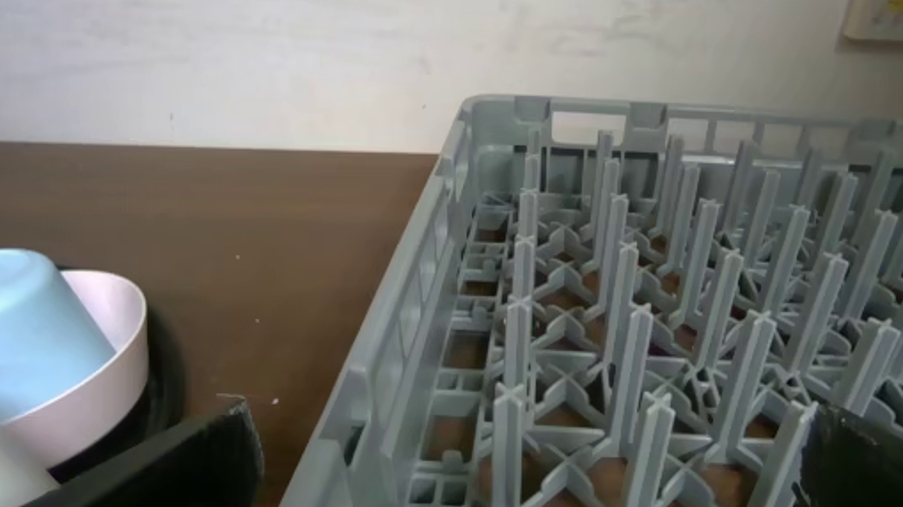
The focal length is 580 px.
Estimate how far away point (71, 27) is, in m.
0.55
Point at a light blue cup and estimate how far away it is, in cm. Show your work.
Location: (41, 348)
Opposite edges: (40, 254), (40, 405)
Size in pixels = 405 - 254 = 151 px
Actual size: about 7.0 cm
Distance = focal length * actual size / size in pixels = 580 * 7.0 / 151 = 26.9 cm
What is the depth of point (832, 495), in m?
0.09
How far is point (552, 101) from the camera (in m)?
0.48
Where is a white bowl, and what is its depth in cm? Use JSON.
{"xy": [57, 428], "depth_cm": 26.6}
